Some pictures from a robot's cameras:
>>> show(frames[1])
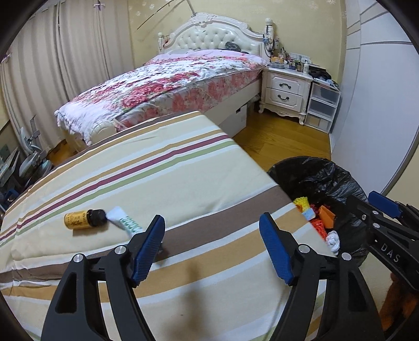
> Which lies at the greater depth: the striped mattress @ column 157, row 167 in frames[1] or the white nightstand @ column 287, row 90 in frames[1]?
The white nightstand
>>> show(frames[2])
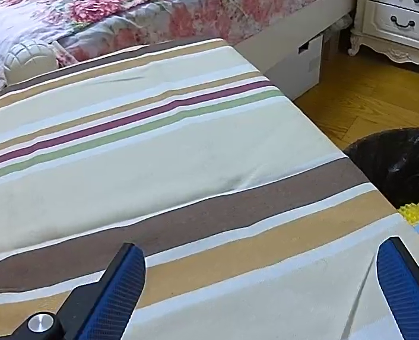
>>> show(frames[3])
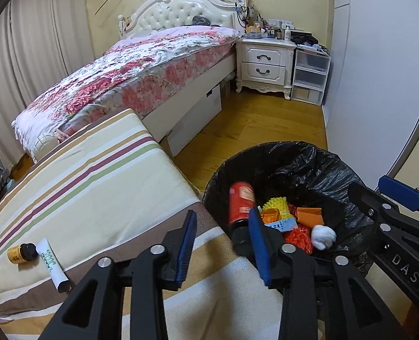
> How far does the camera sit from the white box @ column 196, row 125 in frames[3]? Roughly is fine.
123 cm
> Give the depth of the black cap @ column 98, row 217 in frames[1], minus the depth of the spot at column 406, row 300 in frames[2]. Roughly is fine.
7 cm
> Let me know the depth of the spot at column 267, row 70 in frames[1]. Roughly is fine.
131 cm
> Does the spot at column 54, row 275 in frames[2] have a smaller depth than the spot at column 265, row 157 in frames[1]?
Yes
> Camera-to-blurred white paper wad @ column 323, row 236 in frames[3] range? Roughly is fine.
23 cm
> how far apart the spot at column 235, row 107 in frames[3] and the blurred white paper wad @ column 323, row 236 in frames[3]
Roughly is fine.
141 cm
